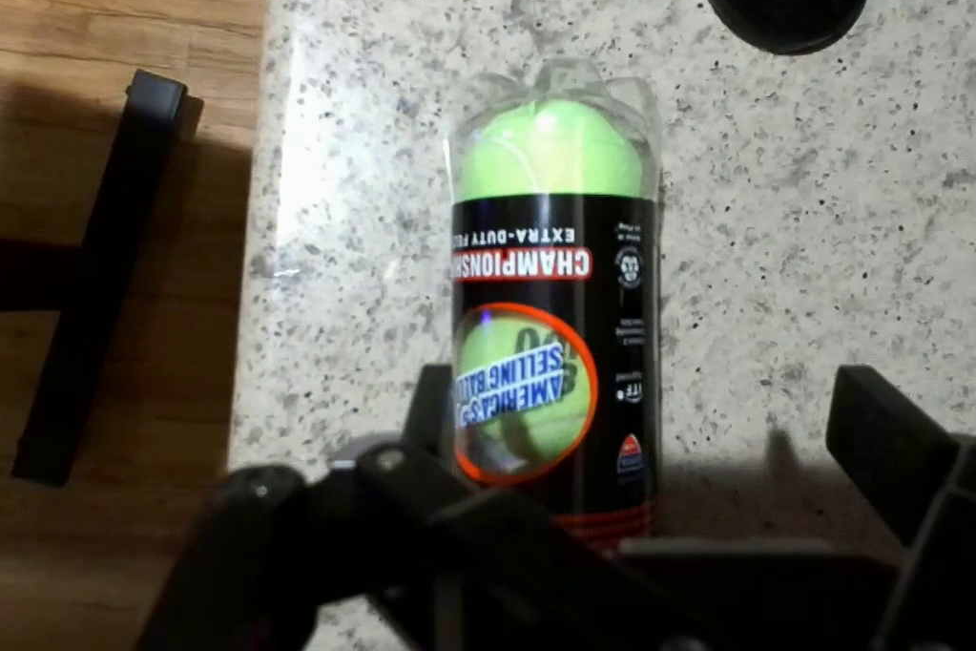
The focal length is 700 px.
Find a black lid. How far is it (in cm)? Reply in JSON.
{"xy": [789, 5], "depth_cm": 29.7}
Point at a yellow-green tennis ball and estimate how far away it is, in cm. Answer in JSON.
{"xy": [551, 148], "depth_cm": 21.7}
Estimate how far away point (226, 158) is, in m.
1.093
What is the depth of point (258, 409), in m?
0.278
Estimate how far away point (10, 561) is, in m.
1.041
